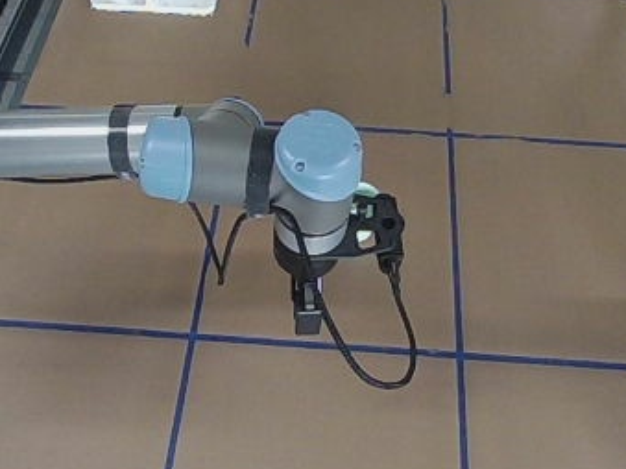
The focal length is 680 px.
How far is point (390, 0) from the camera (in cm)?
144.2
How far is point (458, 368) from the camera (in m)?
0.997
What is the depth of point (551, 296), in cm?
105.9
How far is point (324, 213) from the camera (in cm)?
61.1
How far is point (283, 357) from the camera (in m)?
1.009
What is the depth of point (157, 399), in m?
0.973
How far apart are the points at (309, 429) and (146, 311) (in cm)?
30.3
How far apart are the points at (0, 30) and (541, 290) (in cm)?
209.8
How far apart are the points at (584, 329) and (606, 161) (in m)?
0.324
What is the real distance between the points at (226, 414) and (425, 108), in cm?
63.8
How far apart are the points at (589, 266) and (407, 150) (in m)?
0.357
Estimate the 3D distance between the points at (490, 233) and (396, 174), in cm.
18.7
